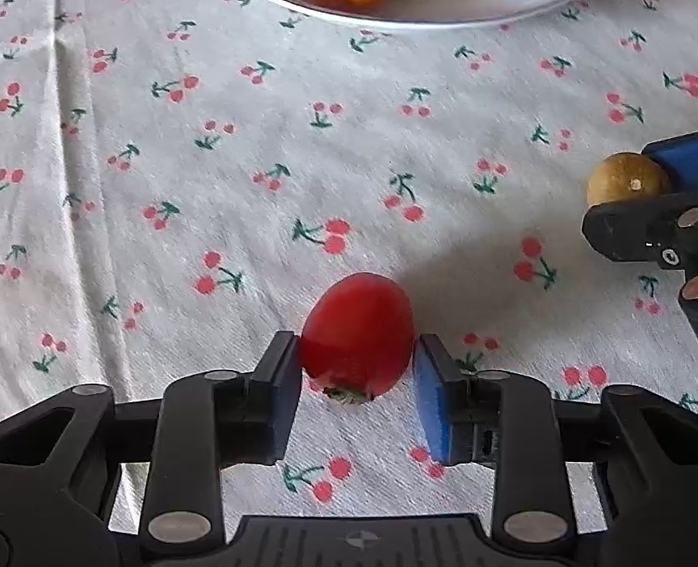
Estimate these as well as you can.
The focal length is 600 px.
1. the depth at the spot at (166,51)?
23.1 cm
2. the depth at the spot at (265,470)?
16.9 cm
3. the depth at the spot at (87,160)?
21.2 cm
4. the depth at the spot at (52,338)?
18.5 cm
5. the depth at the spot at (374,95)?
21.7 cm
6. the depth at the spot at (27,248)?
19.8 cm
